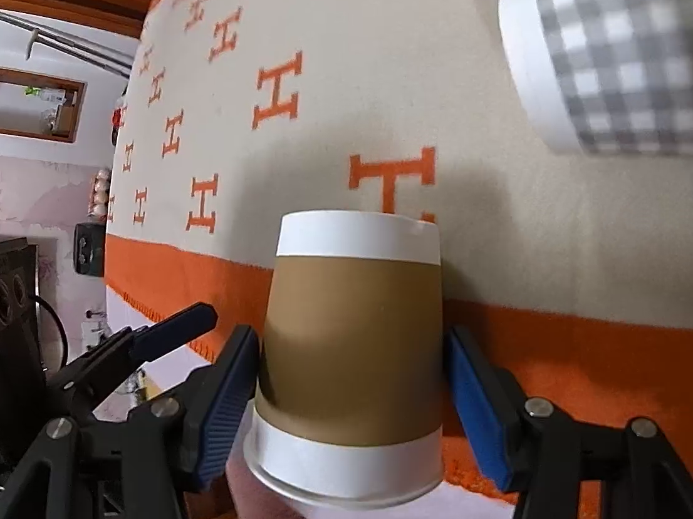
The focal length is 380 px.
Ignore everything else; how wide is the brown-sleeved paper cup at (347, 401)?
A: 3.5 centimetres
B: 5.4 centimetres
B
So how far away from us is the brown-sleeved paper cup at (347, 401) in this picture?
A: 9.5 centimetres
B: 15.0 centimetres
A
